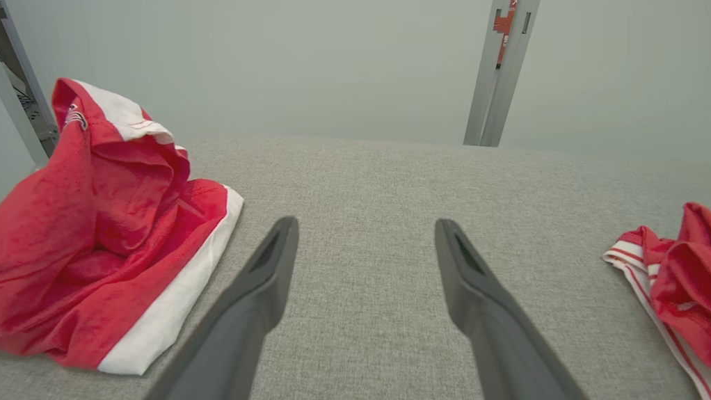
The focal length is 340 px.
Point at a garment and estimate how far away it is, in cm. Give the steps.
Position in the image: (72, 285)
Edges: (33, 354), (164, 127)
Size in pixels = √((164 − 33)² + (354 − 127)²) = 262 px
True size ≈ 15.0 cm
Depth = focal length × true size / size in pixels = 340 × 15.0 / 262 = 19.5 cm
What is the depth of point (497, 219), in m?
0.29
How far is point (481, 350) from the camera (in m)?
0.07
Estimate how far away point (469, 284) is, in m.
0.08
